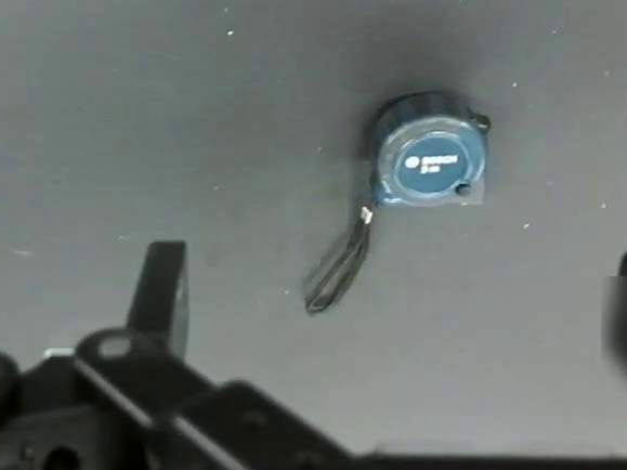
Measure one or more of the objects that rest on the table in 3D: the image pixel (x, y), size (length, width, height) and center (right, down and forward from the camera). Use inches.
blue tape measure: [426, 148], [6.5, 2.7, 1.4], [1.9, -0.4, 18.4] in

